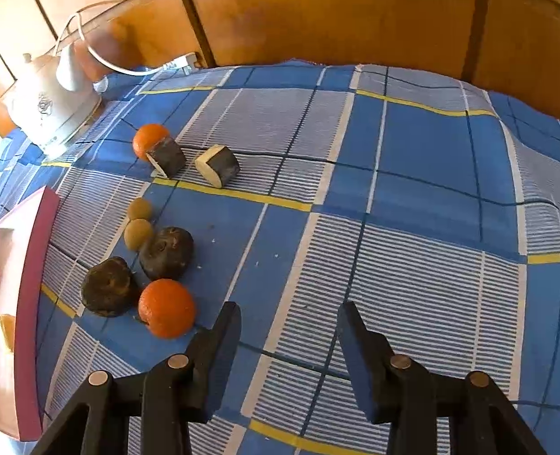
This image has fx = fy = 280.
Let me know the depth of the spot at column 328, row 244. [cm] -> About 19.1 cm from the camera.
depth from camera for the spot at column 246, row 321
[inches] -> The depth is 6.8 in.
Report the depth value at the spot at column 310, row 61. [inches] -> Somewhere near 13.5 in.
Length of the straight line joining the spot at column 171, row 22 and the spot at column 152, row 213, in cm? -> 33.0 cm or so.
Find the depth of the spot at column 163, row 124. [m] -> Looks like 0.307 m.
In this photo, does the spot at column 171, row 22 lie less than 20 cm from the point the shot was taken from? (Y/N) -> N
